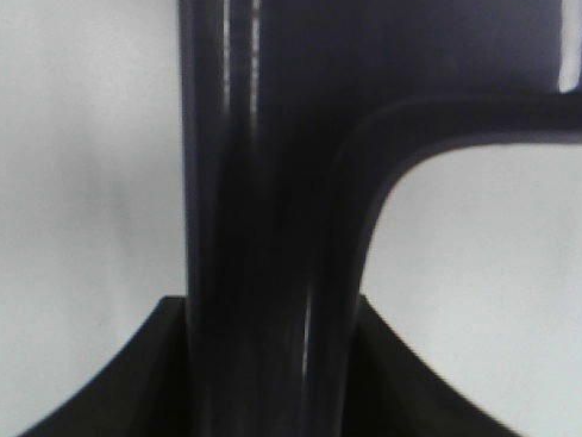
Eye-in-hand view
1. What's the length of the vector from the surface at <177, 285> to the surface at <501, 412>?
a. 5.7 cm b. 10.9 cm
b
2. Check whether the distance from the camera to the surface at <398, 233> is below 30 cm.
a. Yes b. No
a
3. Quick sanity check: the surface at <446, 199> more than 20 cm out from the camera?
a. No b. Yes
a
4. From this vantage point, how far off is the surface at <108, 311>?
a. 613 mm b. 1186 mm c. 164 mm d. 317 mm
c
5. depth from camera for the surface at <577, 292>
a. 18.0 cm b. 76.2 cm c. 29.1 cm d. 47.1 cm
a
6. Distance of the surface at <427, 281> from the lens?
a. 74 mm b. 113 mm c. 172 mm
c
